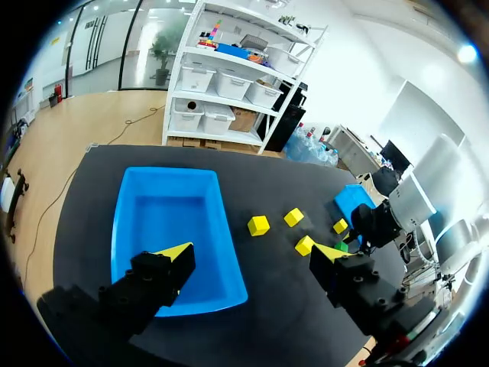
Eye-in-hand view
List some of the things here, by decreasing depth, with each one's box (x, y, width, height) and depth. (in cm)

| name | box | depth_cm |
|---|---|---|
| plastic water bottle | [283, 122, 23, 32] | 194.1 |
| white metal shelf | [167, 122, 96, 25] | 179.2 |
| cardboard box | [228, 106, 29, 26] | 165.8 |
| cardboard box | [204, 140, 18, 9] | 162.1 |
| cardboard box | [183, 138, 17, 10] | 151.7 |
| cardboard box | [167, 137, 16, 10] | 145.7 |
| clear plastic storage bin | [202, 102, 33, 33] | 140.6 |
| clear plastic storage bin | [171, 99, 33, 33] | 128.9 |
| white metal shelf | [173, 81, 105, 35] | 118.7 |
| clear plastic storage bin | [216, 69, 37, 31] | 117.5 |
| white metal shelf | [184, 46, 111, 38] | 95.6 |
| blue plastic tray | [335, 184, 41, 43] | 47.6 |
| yellow cube | [333, 219, 15, 15] | 41.7 |
| yellow cube | [284, 208, 20, 19] | 36.2 |
| green cube | [334, 242, 14, 10] | 35.5 |
| yellow cube | [295, 235, 20, 21] | 31.6 |
| yellow cube | [248, 216, 22, 20] | 30.5 |
| blue plastic tray | [111, 167, 137, 150] | 26.6 |

